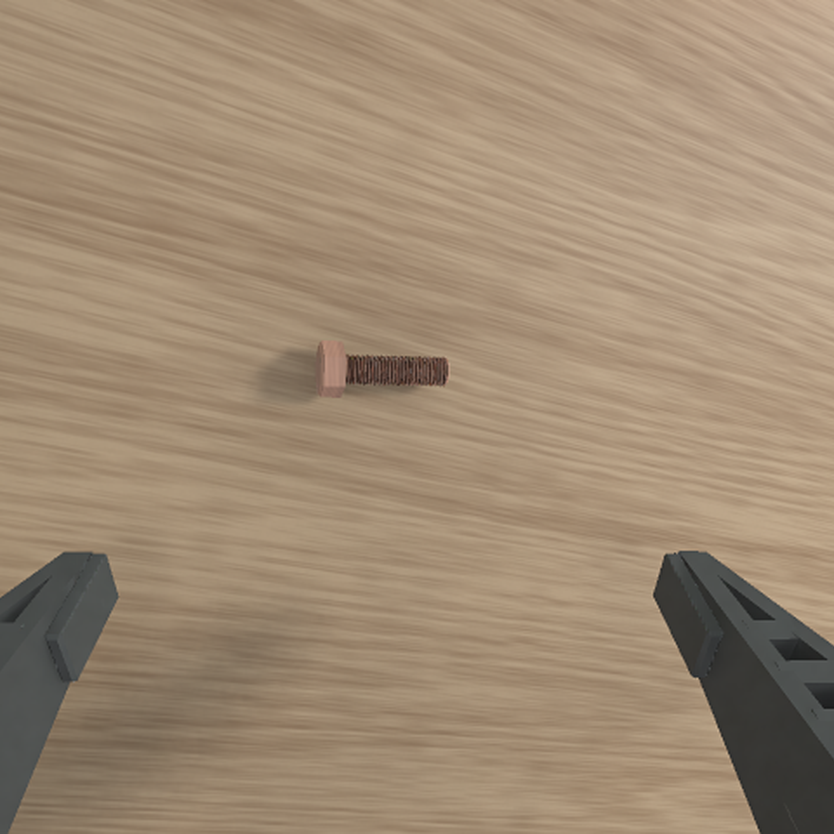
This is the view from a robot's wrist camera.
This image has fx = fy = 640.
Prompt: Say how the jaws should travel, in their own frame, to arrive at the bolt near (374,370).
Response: Left 3 millimetres, then up 18 millimetres, then forward 36 millimetres

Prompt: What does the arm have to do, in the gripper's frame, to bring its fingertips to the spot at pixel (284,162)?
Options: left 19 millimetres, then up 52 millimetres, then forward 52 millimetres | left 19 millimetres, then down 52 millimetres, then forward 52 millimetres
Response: left 19 millimetres, then up 52 millimetres, then forward 52 millimetres

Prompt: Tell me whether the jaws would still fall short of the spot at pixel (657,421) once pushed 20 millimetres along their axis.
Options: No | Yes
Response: Yes

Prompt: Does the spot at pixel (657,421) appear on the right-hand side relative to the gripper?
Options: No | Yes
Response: Yes

